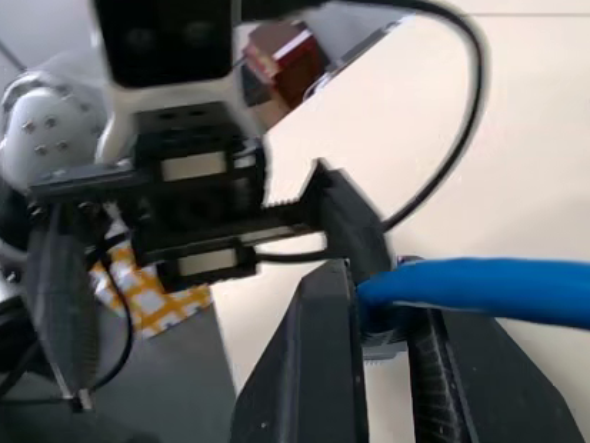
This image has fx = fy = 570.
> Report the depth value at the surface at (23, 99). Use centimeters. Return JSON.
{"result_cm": 25.8}
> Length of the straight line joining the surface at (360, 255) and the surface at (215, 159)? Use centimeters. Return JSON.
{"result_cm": 5.6}
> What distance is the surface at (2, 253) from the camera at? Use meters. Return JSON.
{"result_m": 0.319}
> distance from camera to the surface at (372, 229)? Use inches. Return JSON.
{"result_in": 6.4}
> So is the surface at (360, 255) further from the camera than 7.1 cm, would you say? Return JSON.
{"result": true}
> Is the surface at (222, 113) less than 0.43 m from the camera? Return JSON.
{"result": true}
